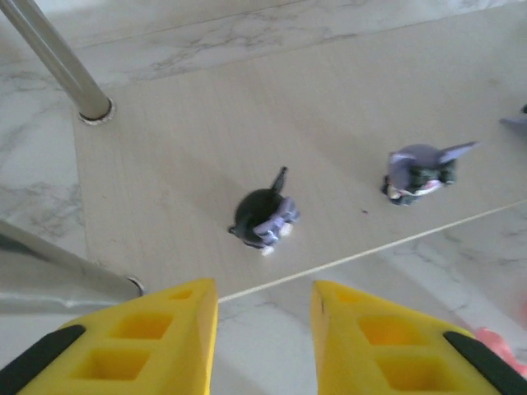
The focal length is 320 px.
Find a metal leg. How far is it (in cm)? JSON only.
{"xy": [25, 14], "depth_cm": 18.3}
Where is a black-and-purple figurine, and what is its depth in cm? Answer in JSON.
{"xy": [420, 168], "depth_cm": 19.9}
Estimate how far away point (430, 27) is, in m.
0.322
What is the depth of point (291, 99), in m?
0.282
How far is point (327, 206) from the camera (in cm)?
24.5
